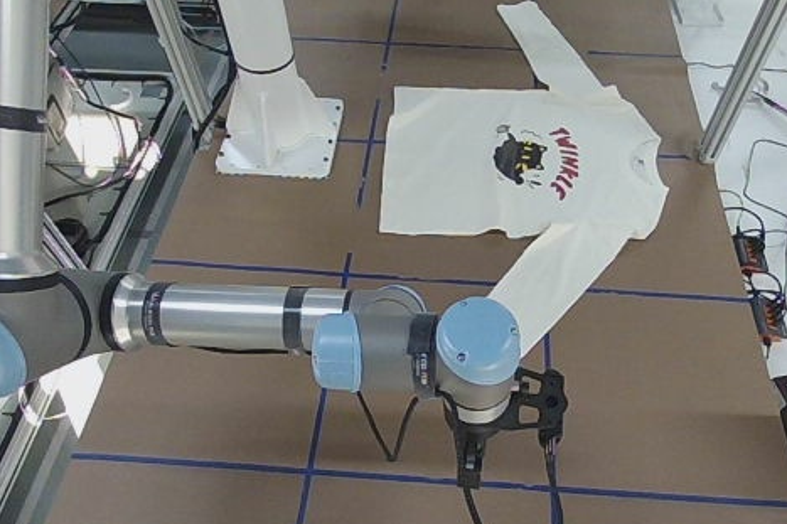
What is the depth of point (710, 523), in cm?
97.6
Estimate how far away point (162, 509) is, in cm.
98.3
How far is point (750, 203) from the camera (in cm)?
150.3
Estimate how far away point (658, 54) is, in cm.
168.8
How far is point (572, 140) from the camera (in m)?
1.48
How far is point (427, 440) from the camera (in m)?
1.05
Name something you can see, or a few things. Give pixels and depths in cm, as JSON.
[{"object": "small relay circuit board", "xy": [750, 250], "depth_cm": 137.3}]
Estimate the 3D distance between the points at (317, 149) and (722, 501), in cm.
108.4
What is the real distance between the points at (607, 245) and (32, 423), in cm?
170.0
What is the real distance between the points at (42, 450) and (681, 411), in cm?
182.0
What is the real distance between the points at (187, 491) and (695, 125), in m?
1.37
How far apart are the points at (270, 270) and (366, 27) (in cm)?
87.8
